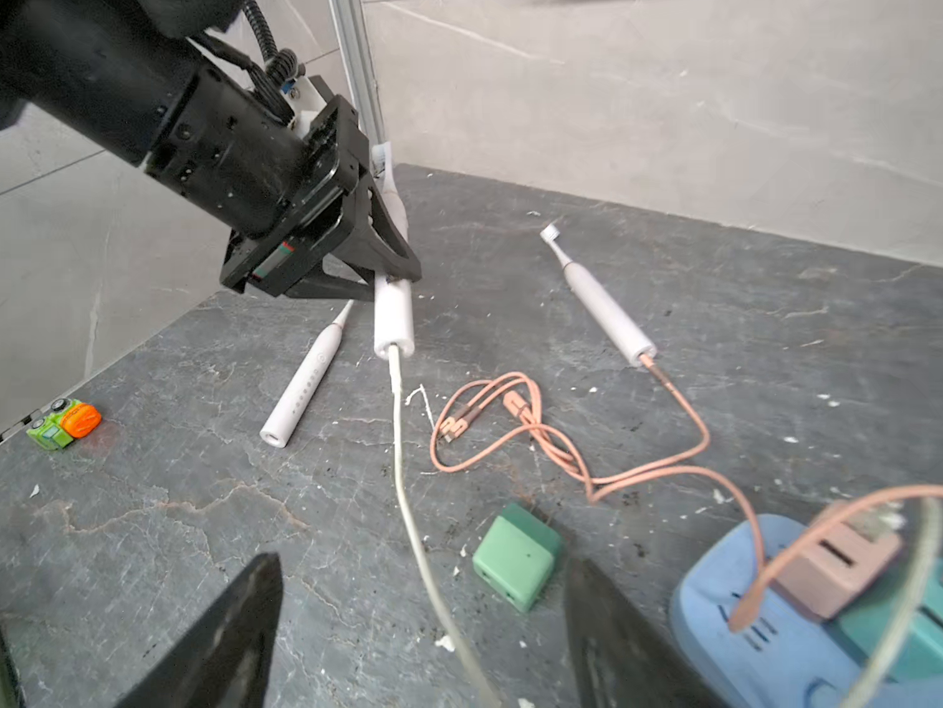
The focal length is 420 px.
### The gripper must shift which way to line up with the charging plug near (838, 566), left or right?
right

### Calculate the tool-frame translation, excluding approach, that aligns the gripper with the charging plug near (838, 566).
right 17.9 cm / down 7.9 cm

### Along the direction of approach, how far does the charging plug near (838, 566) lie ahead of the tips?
roughly 6.1 cm

